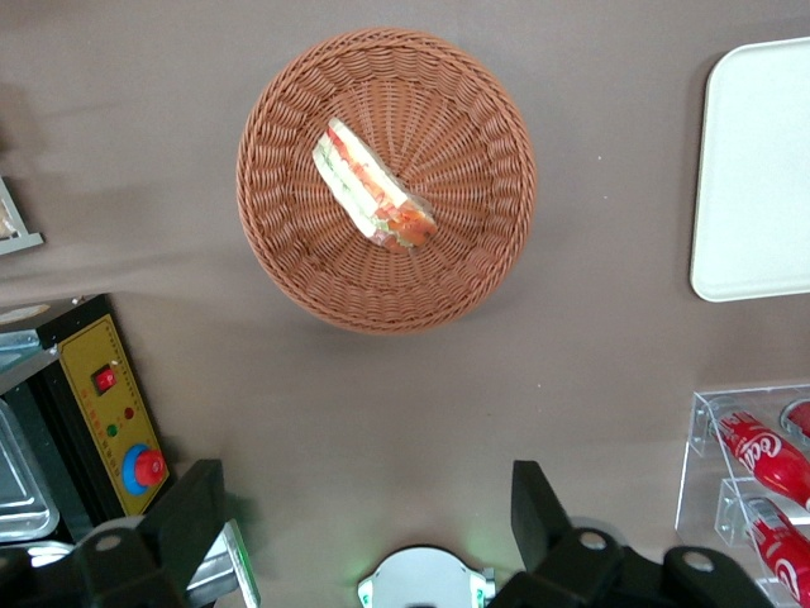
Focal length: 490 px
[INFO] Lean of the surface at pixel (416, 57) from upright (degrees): 29°
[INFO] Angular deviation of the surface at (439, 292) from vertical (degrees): 33°
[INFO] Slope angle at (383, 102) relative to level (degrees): 1°
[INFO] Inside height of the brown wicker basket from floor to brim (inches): 1.7 inches
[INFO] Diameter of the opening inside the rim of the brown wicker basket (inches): 10.8 inches
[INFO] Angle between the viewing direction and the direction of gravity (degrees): 19°
